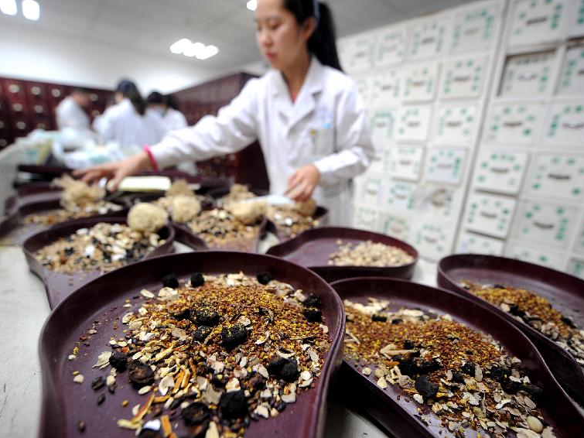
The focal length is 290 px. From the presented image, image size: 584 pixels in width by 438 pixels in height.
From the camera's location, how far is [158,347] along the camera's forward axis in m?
0.49

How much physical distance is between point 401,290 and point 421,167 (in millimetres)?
2530

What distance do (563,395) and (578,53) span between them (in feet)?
8.90

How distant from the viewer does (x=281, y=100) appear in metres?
1.51

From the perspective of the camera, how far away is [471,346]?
20.3 inches

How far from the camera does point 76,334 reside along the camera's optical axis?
1.70 ft

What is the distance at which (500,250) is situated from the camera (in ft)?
8.06

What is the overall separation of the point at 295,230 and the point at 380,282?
0.44m

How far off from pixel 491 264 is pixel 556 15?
7.93 feet

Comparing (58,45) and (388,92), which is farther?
(58,45)

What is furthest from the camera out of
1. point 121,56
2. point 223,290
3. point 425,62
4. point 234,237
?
point 121,56

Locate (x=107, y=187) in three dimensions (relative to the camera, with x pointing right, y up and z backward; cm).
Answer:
(-77, 13, -127)

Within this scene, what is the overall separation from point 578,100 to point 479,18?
107 centimetres

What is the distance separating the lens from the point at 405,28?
2827 mm

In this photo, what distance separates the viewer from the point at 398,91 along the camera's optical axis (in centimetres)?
296

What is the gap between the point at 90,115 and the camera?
5871 mm

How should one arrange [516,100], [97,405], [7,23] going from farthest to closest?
[7,23], [516,100], [97,405]

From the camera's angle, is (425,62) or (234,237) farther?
(425,62)

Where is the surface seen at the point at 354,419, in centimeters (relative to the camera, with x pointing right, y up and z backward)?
(10, -32, -45)

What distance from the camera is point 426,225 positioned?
2921 millimetres

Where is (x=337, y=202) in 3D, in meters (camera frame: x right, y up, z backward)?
(0.26, 0.09, -1.62)

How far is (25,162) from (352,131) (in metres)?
2.39

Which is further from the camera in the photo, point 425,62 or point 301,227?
point 425,62
